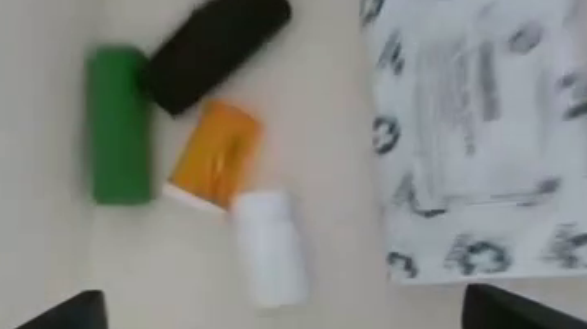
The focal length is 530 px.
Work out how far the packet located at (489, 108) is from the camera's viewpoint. Approximately 29.7 cm.
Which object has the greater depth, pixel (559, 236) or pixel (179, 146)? Pixel (179, 146) is deeper.
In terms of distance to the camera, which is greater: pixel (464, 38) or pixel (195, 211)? Pixel (195, 211), it's more distant.
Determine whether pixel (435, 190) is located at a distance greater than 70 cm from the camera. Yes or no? no
